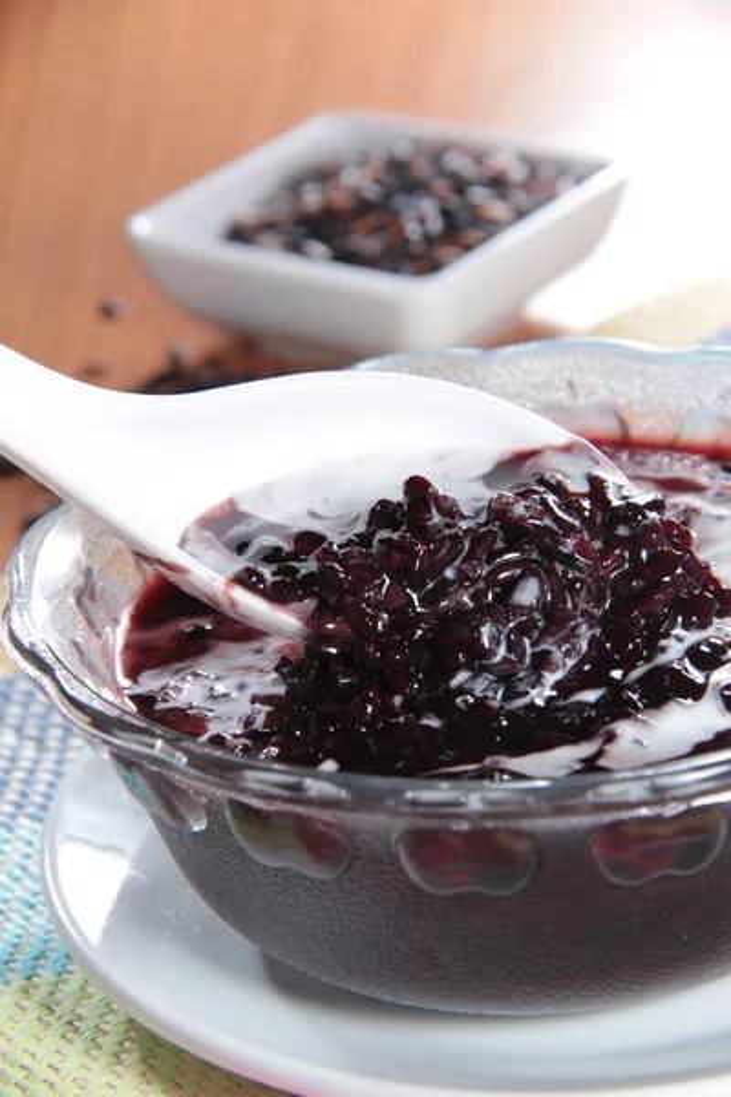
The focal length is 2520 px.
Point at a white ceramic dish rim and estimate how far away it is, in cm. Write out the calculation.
Position in the image: (342, 271)
Edges: (127, 231), (627, 172)
Span in the image = sqrt((627 - 127)^2 + (231 - 172)^2) = 503 px
Physical span ≈ 11.3 cm
Depth = focal length * physical span / span in the image = 2520 * 11.3 / 503 = 56.6 cm
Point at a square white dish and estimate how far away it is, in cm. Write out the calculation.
Position in the image: (346, 287)
Edges: (137, 255), (598, 240)
Span in the image = sqrt((598 - 137)^2 + (255 - 240)^2) = 461 px
Physical span ≈ 10.2 cm
Depth = focal length * physical span / span in the image = 2520 * 10.2 / 461 = 55.8 cm
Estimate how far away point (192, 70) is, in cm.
73.8
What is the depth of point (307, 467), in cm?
40.7
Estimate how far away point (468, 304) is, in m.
0.543
